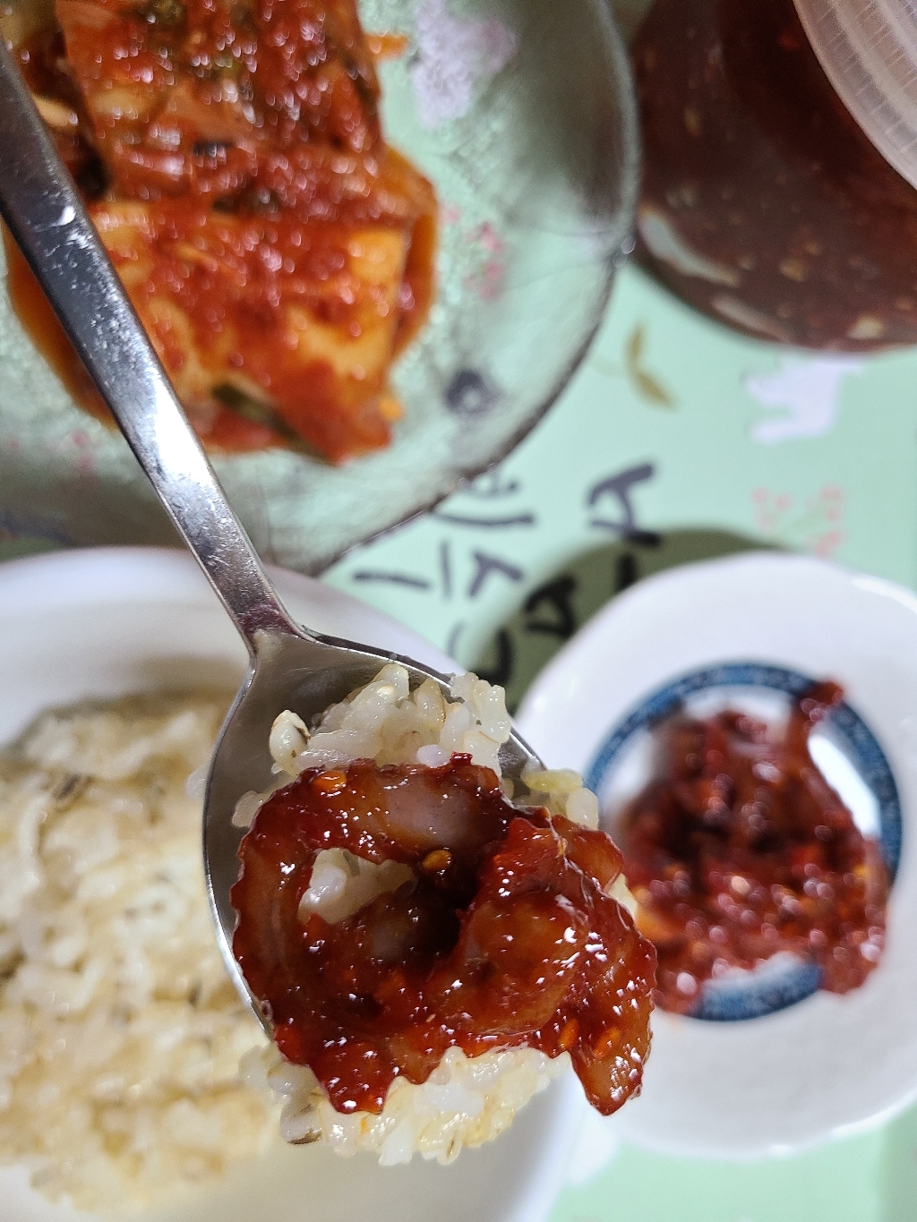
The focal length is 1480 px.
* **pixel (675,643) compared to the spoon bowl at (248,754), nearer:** the spoon bowl at (248,754)
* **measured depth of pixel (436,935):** 0.163 metres
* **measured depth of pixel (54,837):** 0.198 metres
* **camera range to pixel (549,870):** 0.160 metres
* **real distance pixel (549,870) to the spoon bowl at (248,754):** 0.045 metres
